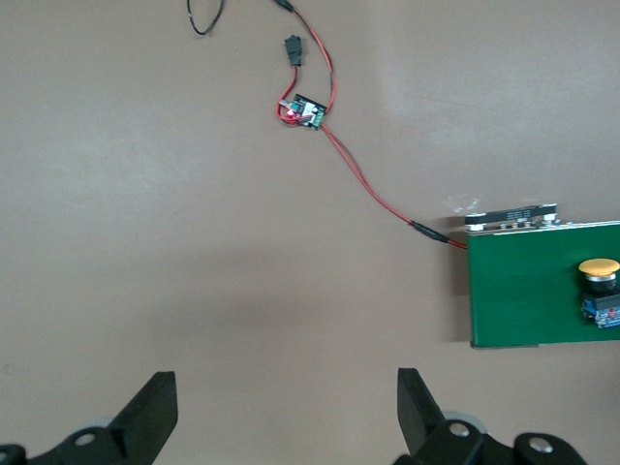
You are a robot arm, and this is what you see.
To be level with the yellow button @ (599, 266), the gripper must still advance 27.8 centimeters.
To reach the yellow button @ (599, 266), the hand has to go right.
